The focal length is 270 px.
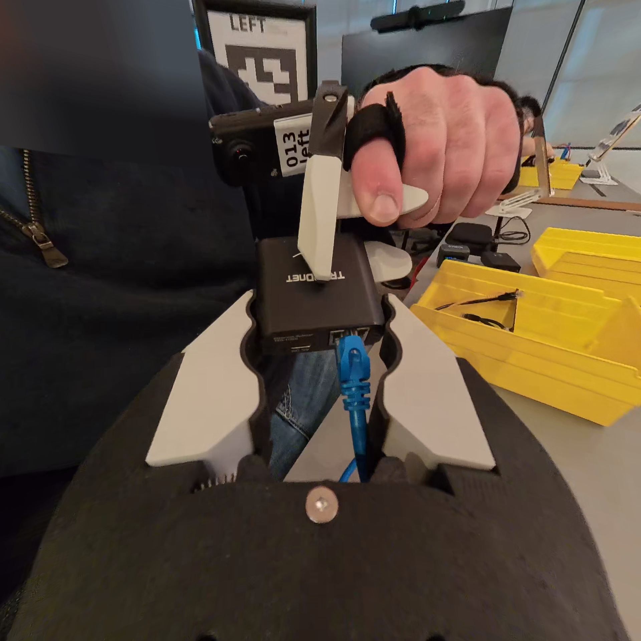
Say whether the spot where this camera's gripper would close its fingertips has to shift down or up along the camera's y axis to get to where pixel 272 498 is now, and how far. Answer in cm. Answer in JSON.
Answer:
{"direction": "down", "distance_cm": 4.8}

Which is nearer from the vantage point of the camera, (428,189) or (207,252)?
(428,189)

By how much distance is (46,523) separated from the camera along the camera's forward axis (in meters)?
0.21

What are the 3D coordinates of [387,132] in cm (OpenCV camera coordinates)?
(3.0, -8.3, 11.9)

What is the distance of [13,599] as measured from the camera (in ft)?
0.57

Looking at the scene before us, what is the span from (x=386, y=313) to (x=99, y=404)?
262 mm

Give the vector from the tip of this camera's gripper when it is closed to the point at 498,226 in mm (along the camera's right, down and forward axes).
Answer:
(730, -371, 951)

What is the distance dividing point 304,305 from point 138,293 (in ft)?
0.74

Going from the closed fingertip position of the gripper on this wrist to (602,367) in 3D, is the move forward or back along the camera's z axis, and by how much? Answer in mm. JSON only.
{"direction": "forward", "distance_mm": 155}

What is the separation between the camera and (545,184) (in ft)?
3.65

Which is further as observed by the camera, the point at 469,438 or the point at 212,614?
the point at 469,438

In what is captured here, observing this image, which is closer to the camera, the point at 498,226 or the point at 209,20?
the point at 209,20

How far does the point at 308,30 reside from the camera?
1.904 feet

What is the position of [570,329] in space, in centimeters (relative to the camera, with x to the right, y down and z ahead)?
(43.8, 1.6, 47.2)

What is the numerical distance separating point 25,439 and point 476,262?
0.96 meters

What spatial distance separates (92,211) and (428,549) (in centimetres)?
31.5

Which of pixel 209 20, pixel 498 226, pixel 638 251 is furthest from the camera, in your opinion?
pixel 498 226

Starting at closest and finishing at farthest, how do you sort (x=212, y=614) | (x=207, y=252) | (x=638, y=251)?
(x=212, y=614), (x=207, y=252), (x=638, y=251)

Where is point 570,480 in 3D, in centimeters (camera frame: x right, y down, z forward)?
(27.5, 17.6, 29.6)

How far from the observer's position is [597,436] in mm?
338

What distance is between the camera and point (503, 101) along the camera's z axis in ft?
0.46

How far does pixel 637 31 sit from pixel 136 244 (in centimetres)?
550.3

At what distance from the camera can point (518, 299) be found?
496 millimetres

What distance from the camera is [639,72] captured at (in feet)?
10.07

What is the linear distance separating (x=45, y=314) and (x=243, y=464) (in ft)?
0.83

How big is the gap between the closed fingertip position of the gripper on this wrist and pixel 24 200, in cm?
25.2

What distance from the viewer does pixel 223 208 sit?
12.22 inches
